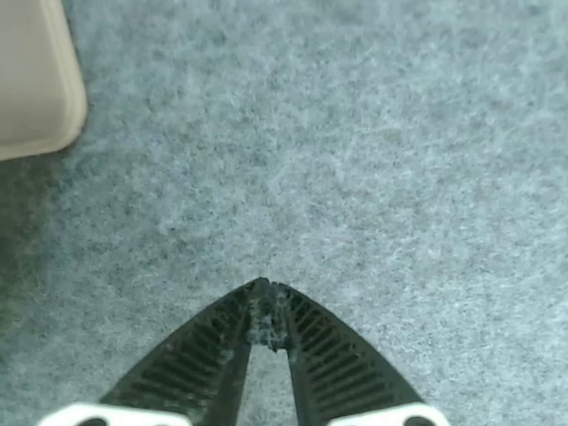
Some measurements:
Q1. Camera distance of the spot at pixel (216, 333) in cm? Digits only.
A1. 10.3

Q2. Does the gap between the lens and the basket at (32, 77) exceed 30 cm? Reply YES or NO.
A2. NO

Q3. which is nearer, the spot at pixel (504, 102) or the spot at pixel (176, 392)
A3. spot at pixel (176, 392)

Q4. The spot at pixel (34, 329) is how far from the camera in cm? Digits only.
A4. 16.8

